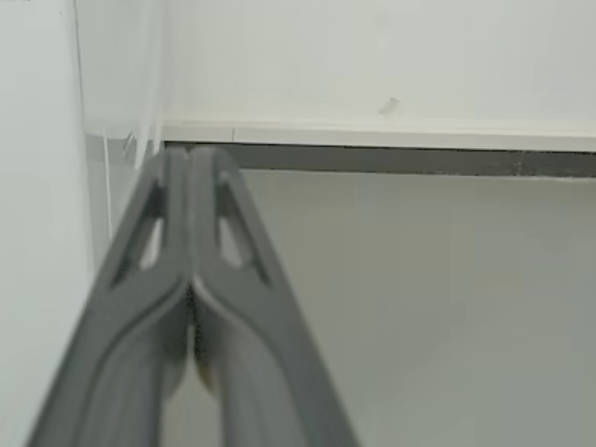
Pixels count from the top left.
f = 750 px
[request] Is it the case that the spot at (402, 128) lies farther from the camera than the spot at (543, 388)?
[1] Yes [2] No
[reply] 1
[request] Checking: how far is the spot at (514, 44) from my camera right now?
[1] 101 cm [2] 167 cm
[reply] 1
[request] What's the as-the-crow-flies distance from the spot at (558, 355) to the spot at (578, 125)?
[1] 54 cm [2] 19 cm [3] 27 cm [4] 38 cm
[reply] 4
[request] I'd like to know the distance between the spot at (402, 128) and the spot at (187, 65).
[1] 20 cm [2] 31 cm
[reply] 2
